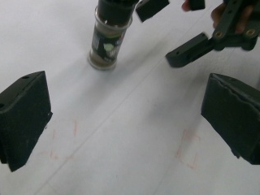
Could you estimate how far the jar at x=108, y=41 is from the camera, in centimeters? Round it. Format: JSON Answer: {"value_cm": 20}
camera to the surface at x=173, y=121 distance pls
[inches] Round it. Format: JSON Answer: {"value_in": 9}
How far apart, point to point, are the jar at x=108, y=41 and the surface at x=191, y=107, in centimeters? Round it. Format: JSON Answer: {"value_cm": 15}
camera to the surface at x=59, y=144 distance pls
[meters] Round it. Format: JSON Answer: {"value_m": 0.18}
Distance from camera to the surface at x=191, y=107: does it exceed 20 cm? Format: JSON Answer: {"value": true}
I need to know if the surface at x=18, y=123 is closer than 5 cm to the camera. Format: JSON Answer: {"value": false}
